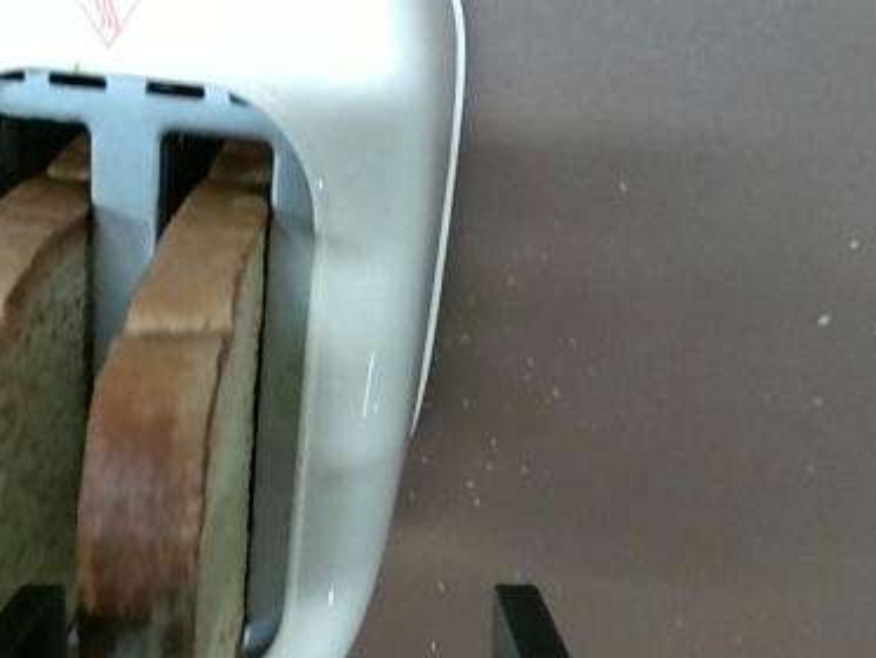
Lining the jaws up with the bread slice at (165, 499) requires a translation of 0.02 m left and 0.03 m up.
